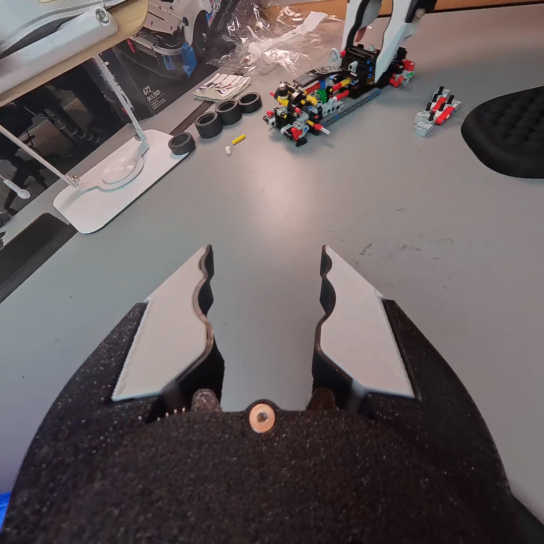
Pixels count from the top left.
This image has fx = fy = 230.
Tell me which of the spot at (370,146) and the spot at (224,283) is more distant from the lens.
The spot at (370,146).
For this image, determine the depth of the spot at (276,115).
334 mm.
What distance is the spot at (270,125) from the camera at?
372 mm.
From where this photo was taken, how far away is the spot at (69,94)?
2249 mm.
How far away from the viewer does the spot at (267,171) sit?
321 mm.
